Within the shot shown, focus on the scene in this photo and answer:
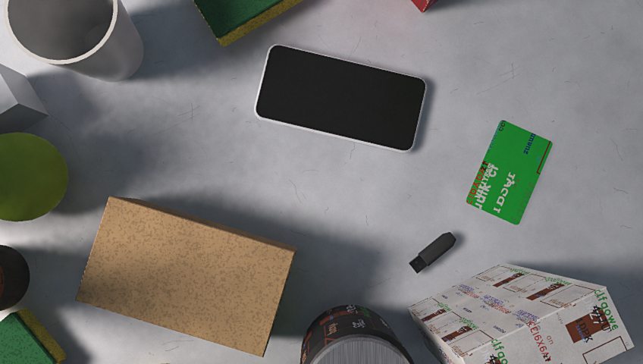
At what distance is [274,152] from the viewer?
503mm

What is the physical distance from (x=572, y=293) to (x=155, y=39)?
1.349ft

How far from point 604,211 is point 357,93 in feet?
0.84

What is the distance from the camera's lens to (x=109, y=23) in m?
0.51

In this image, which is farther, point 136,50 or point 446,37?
point 446,37

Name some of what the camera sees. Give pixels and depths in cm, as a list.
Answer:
- box (522, 320): 33.2 cm
- plug (433, 252): 49.0 cm

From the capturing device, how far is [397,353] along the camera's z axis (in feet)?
1.21

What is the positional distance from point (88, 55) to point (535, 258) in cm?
41.9

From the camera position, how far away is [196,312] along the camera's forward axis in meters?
0.42

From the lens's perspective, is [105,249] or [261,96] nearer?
[105,249]

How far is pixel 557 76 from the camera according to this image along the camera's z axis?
0.51m

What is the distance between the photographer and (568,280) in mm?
365

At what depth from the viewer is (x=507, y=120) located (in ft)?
1.67

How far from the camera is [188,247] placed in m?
0.43

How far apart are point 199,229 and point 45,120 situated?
19.9 centimetres

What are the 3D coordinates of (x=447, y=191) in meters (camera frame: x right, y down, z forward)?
(0.118, 0.009, 0.504)

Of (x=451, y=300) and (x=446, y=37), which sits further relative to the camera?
(x=446, y=37)

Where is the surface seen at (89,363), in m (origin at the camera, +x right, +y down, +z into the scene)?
(-0.210, 0.164, 0.488)
